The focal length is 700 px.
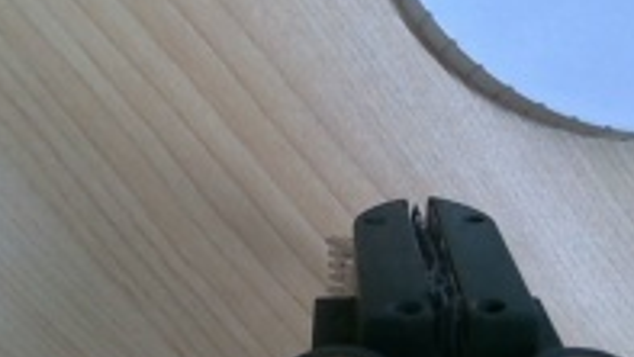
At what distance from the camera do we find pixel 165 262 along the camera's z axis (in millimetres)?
207

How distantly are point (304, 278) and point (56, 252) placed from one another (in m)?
0.072

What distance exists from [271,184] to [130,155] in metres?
0.042

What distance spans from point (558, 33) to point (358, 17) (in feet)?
0.187

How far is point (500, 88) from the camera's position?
0.198m

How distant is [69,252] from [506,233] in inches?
5.07

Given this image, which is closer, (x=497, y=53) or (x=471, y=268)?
(x=471, y=268)

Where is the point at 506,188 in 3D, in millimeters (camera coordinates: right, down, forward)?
(57, 3, 206)

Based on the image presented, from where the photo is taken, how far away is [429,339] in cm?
8.0

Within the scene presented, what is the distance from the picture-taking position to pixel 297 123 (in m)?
0.207

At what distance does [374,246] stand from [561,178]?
0.123 metres

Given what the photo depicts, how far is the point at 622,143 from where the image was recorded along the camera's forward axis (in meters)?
0.206

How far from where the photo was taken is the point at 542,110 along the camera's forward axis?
19.7cm

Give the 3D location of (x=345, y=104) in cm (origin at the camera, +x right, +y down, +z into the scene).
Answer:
(0.9, -2.1, 20.7)

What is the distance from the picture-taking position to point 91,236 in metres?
0.207

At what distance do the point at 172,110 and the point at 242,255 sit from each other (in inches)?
1.84

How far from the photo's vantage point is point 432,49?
0.678 feet

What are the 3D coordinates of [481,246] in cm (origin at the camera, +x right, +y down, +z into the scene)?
(2.4, 1.0, 9.9)

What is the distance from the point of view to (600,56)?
0.632ft

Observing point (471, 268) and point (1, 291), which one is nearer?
point (471, 268)
